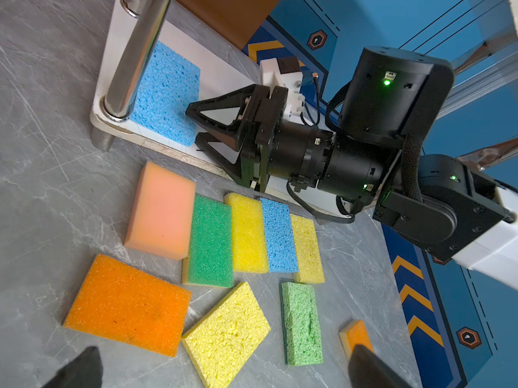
What's the biggest dimension of the orange sponge at pixel <131, 308>? -> Based on the photo, the length of the orange sponge at pixel <131, 308> is estimated at 113 mm.
closer to camera: the blue sponge at pixel <169, 83> or the metal post at pixel <119, 100>? -> Measured from the camera, the closer of the blue sponge at pixel <169, 83> and the metal post at pixel <119, 100> is the metal post.
